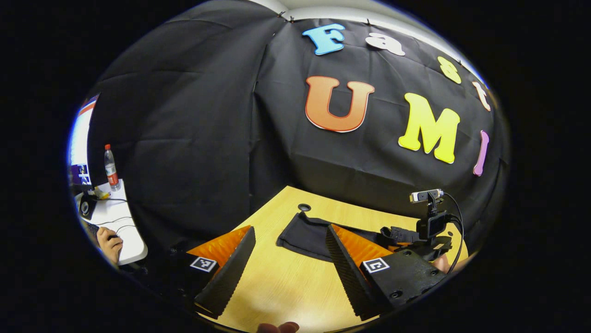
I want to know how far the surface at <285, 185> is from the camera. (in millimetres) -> about 829 mm
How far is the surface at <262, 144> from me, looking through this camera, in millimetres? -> about 782 mm
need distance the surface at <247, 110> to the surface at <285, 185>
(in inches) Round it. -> about 20 in
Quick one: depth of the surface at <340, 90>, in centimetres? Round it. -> about 60 cm
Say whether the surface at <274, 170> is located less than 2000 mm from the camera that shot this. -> yes
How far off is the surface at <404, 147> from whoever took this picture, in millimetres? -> about 532 mm
